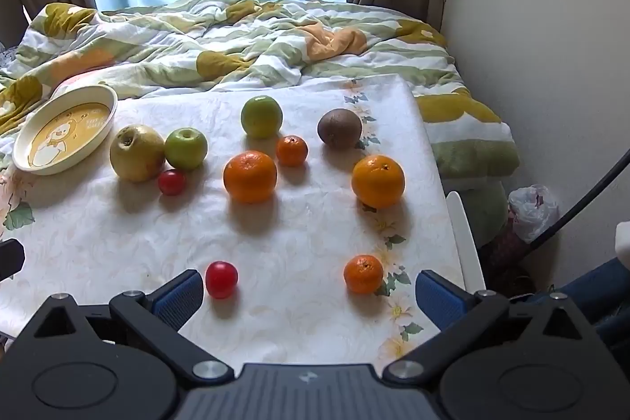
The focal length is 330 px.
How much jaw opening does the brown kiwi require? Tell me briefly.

It measures about 5 centimeters.

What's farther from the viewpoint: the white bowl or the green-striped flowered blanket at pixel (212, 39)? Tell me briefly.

The green-striped flowered blanket, by depth.

